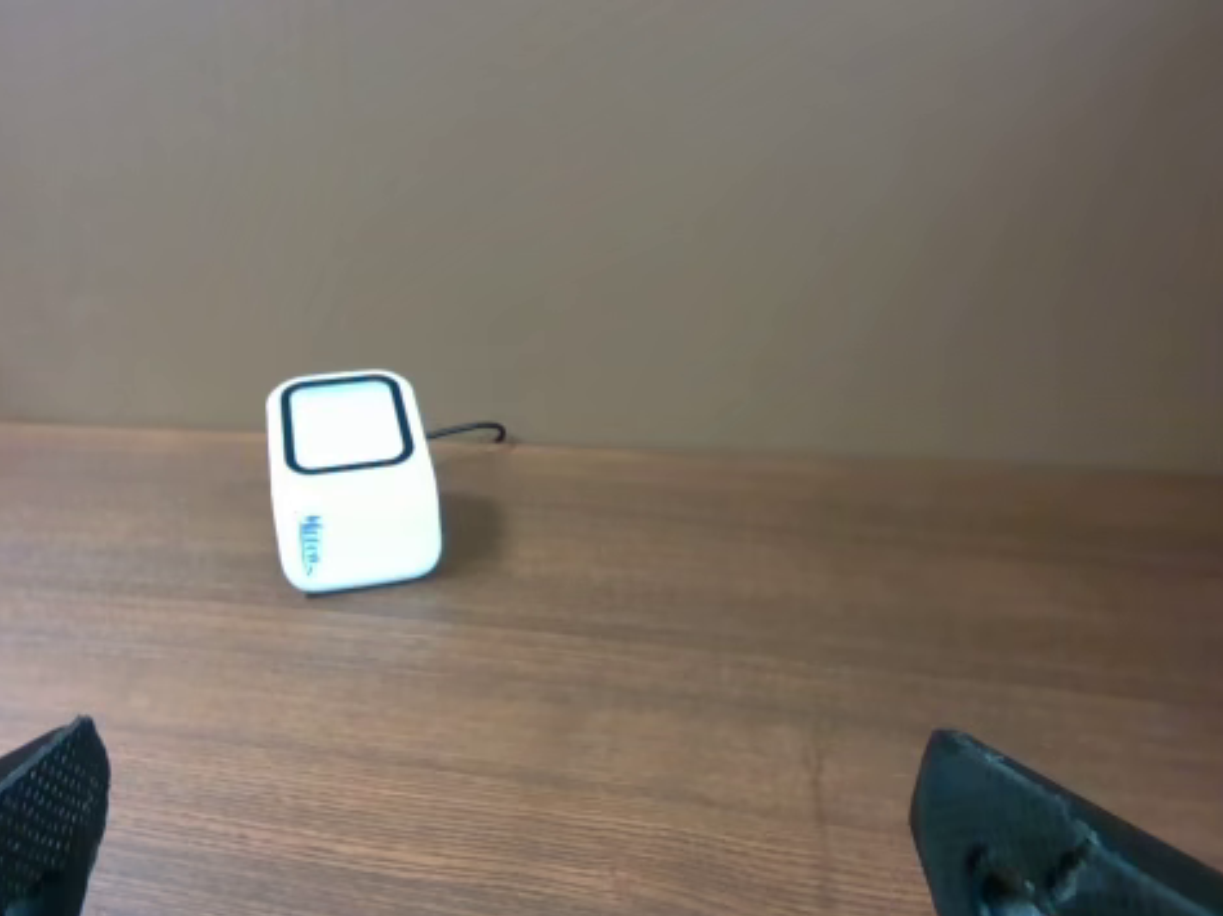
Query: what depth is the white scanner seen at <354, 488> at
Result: Approx. 46.2cm
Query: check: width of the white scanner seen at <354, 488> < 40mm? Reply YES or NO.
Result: NO
